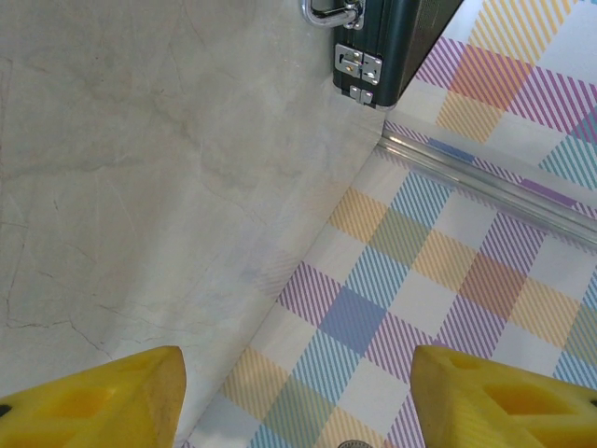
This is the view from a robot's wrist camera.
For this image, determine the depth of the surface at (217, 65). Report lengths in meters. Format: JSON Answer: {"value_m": 0.199}
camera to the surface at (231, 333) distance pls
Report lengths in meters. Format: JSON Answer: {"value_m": 0.466}
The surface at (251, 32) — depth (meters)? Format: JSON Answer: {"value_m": 0.210}
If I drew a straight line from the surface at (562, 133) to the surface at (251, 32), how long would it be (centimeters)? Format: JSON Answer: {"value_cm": 50.3}
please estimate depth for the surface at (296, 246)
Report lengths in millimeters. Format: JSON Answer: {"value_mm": 534}
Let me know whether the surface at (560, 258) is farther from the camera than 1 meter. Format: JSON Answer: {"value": false}
